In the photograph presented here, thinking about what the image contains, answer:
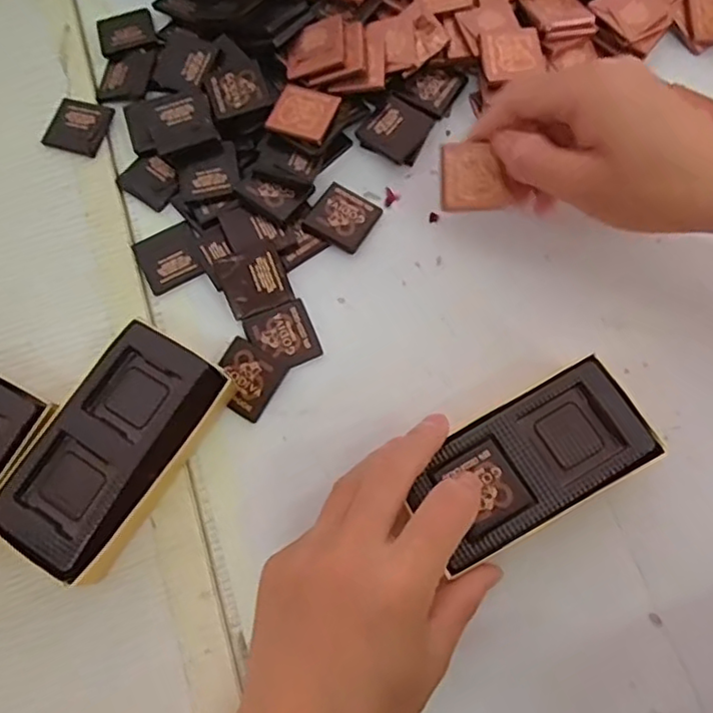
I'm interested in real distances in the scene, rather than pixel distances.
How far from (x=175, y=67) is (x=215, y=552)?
0.927 ft

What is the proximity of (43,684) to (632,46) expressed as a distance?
0.459 meters

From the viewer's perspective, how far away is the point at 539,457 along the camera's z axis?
28.1cm

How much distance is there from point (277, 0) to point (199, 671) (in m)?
0.387

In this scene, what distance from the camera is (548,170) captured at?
285mm

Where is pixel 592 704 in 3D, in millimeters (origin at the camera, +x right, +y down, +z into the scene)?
(105, 155, 279)

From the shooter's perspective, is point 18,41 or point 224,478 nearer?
point 224,478

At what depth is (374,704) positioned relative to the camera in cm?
21.1

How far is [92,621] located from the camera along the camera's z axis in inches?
11.68

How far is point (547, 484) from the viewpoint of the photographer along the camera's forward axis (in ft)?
0.912

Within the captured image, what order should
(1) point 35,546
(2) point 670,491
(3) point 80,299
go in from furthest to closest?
(3) point 80,299 > (2) point 670,491 > (1) point 35,546

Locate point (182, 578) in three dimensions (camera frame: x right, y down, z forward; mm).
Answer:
(-83, 106, 300)

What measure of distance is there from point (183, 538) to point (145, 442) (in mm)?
57

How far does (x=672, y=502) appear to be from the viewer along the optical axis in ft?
0.989

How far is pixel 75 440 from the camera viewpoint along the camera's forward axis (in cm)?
28.5

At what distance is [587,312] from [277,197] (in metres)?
0.178

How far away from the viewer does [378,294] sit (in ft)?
1.118

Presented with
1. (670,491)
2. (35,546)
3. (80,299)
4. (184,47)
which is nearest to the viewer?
(35,546)

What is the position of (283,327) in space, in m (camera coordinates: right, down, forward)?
(-0.038, -0.015, 0.331)

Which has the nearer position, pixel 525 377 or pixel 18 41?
pixel 525 377

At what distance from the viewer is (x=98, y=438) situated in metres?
0.286

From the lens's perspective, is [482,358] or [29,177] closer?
[482,358]

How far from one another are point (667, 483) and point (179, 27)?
0.386m
